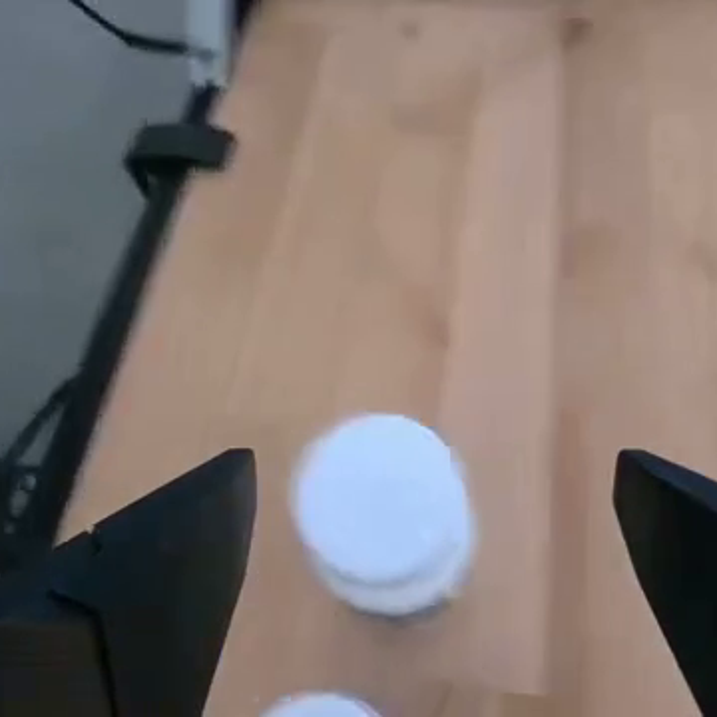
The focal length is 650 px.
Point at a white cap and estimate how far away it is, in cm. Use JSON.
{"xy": [383, 520], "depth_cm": 16.1}
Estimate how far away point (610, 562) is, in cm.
23.8
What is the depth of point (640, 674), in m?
0.22
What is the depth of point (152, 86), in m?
1.51
